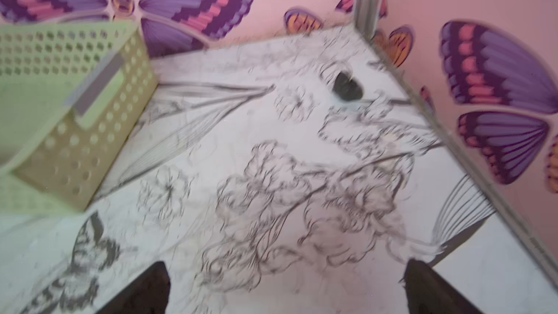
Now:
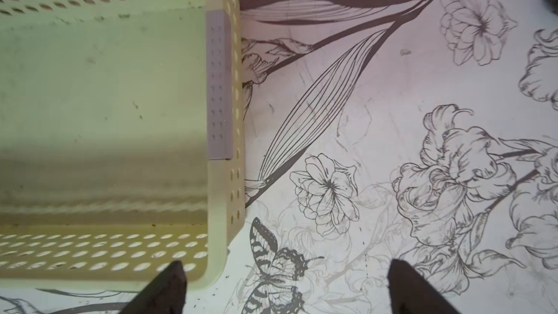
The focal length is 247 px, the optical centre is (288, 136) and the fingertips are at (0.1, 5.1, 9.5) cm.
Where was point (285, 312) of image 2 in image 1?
[71, 307]
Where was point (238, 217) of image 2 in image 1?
[77, 193]
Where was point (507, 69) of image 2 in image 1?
[311, 125]
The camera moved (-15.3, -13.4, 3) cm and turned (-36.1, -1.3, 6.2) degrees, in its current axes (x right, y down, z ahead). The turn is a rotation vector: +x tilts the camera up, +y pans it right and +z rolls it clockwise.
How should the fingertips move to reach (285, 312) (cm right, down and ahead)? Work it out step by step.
In image 1: (71, 307)
Lens distortion: small
Corrected for the turn = (71, 307) rotated by (36.1, 1.3, -6.2) degrees = (129, 146)
Shift in y = 146 - 312 = -166 px
Pixels from centre = 146 - 136 = 10 px
Depth = (focal length * move down - pixels from centre * move ahead) / shift = (247 * (-13.4) - 10 * 3) / (-166) = (-3309.8 - 30) / (-166) = -3339.8 / (-166) = 20.1 cm
Right of the camera ≈ -0.2 cm
Down from the camera ≈ 13.4 cm
From the fingertips = (right, down, depth) - fingertips = (-0.2, 13.4, 20.1) - (0.1, 5.1, 9.5) = (-0.3, 8.3, 10.6) cm
Would closing now pinch that exact spot? no
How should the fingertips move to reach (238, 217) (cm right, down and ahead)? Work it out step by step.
In image 1: (77, 193)
Lens distortion: small
Corrected for the turn = (77, 193) rotated by (36.1, 1.3, -6.2) degrees = (79, 55)
Shift in y = 55 - 217 = -162 px
Pixels from centre = 55 - 136 = -81 px
Depth = (focal length * move down - pixels from centre * move ahead) / shift = (247 * (-13.4) - (-81) * 3) / (-162) = (-3309.8 - (-243)) / (-162) = -3066.8 / (-162) = 18.9 cm
Right of the camera ≈ -3.8 cm
Down from the camera ≈ 5.8 cm
From the fingertips = (right, down, depth) - fingertips = (-3.8, 5.8, 18.9) - (0.1, 5.1, 9.5) = (-3.9, 0.7, 9.4) cm
Would closing now pinch that exact spot? no
